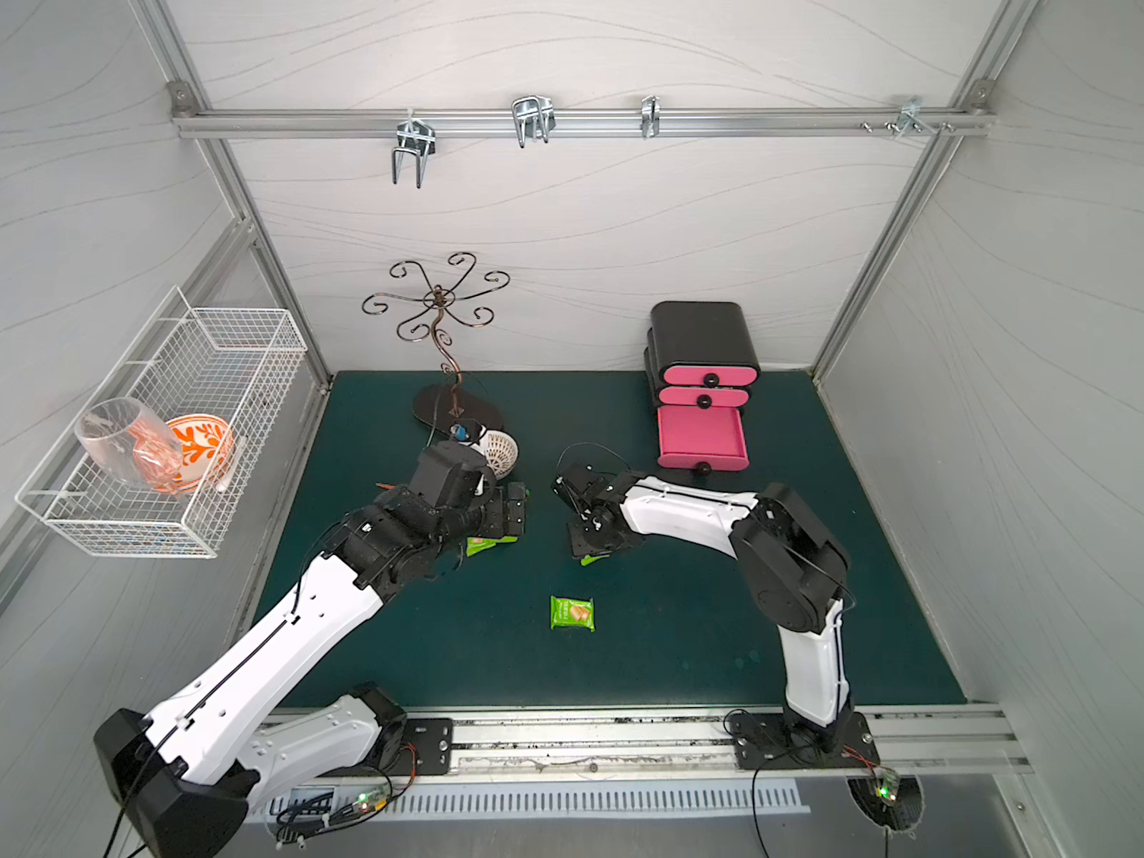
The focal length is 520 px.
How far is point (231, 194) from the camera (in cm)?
90.5
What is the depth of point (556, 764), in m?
0.742
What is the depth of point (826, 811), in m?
0.712
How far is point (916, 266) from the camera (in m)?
0.963
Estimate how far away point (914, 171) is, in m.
0.915
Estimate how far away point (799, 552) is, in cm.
55.0
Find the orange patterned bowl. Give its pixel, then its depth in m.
(184, 454), 0.678 m
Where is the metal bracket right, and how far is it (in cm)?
(909, 115), 78.4 cm
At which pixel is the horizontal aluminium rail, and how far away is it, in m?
(185, 120), 0.784 m
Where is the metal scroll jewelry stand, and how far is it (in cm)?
(435, 407), 114.9 cm
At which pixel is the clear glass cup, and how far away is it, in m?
(115, 432), 0.493 m
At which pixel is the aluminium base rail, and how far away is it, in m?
(492, 741), 0.764 m
